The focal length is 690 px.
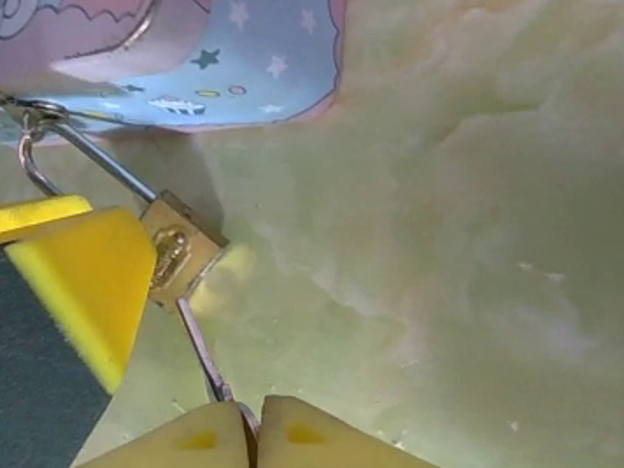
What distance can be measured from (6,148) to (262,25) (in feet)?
0.580

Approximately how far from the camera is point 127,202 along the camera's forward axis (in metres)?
0.240

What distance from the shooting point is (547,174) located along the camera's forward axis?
0.162 m

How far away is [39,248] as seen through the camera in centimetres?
11.9

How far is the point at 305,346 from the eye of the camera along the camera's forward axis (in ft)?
0.633

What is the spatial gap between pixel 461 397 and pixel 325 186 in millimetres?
66

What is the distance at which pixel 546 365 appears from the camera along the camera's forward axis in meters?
0.159

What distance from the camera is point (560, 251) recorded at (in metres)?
0.159

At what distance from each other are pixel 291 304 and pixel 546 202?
74mm

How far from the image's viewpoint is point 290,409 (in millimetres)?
88

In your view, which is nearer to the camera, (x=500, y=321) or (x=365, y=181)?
(x=500, y=321)

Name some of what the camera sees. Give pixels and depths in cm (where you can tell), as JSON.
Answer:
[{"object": "thin dark key", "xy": [211, 367]}, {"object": "padlock", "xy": [181, 249], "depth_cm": 20.2}]

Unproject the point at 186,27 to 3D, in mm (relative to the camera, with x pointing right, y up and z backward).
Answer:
(-27, 45, -142)

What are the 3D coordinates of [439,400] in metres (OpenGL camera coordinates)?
(0.030, -0.039, -0.171)

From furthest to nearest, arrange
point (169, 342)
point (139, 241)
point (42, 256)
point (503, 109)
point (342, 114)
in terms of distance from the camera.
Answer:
1. point (169, 342)
2. point (342, 114)
3. point (503, 109)
4. point (139, 241)
5. point (42, 256)

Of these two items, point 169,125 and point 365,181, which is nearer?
point 365,181

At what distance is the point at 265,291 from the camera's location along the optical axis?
7.97 inches

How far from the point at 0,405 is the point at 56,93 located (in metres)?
0.093
